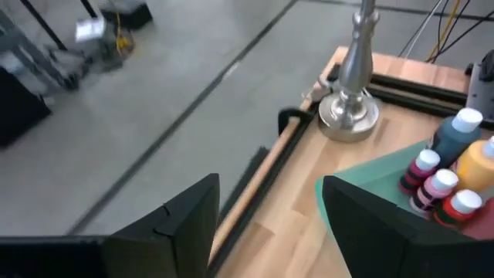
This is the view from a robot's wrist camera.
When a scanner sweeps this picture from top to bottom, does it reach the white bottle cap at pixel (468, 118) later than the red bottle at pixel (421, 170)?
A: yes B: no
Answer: B
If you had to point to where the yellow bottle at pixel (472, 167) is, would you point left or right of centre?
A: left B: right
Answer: B
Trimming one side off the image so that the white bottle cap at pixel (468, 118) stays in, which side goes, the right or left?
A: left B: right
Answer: A
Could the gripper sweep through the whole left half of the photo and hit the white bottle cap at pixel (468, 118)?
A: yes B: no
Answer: B
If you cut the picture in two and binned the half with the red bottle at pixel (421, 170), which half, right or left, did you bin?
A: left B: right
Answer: B
